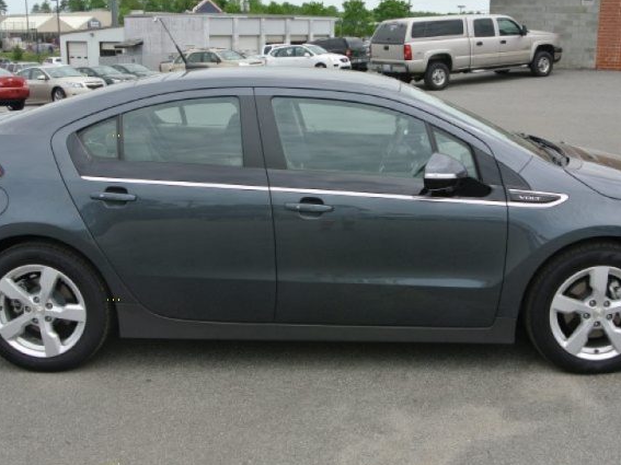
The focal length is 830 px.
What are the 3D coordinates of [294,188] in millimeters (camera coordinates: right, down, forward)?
(-86, -229, 4358)

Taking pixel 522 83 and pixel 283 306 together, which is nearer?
pixel 283 306

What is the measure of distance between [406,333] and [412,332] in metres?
0.03

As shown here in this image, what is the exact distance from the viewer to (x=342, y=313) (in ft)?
14.5

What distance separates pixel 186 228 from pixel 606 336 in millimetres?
2306

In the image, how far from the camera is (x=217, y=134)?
14.9ft

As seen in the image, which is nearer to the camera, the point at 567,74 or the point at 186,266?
the point at 186,266

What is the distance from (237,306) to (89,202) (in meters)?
0.96

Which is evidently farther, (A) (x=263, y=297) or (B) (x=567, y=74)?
(B) (x=567, y=74)

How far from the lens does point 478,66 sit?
25.7 meters

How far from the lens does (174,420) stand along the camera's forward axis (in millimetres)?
4032

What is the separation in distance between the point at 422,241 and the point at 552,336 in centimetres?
87

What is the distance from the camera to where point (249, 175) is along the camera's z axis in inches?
174

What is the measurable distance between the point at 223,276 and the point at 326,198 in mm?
691

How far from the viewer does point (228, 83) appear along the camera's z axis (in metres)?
4.59

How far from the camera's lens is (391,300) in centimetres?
438

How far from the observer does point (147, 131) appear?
456 cm

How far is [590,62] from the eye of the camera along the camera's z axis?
29323 mm

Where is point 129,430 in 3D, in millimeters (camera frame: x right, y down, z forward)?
(-853, 937, 3932)

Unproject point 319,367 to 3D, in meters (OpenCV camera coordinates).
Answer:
(0.05, 0.75, 4.64)

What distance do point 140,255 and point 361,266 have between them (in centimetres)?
118
